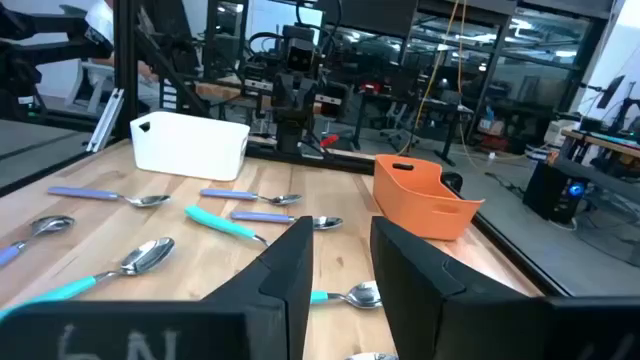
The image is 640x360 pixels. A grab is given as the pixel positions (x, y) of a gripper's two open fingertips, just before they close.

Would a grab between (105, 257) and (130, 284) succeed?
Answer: No

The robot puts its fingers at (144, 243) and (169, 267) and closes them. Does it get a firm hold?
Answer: Yes

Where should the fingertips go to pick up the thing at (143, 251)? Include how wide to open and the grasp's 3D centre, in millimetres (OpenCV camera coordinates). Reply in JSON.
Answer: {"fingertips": [[138, 243], [169, 269]], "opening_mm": 58, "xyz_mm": [-173, 83, 341]}

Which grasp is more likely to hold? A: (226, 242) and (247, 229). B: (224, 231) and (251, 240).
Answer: A

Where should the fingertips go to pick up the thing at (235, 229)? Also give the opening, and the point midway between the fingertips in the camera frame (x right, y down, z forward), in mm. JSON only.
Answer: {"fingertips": [[204, 238], [223, 216]], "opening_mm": 56, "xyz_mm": [-129, 63, 410]}

